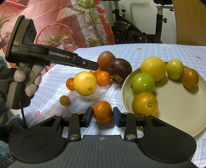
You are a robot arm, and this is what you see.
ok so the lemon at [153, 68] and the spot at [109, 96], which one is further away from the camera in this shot The more distant is the spot at [109, 96].
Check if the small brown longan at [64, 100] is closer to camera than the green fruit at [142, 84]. no
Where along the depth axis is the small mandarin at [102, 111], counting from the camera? The small mandarin at [102, 111] sits about 13.0 centimetres away.
